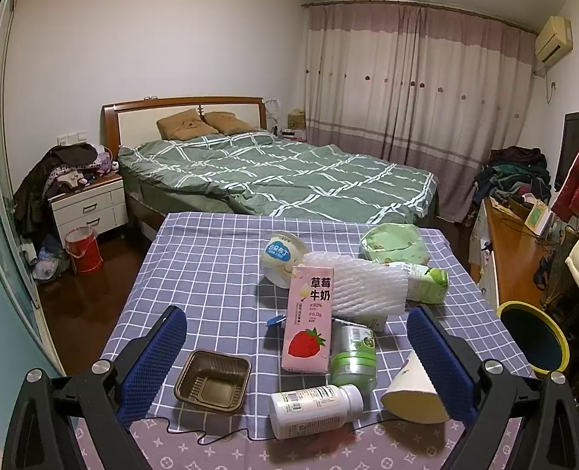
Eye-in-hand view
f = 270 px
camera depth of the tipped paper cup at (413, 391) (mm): 212
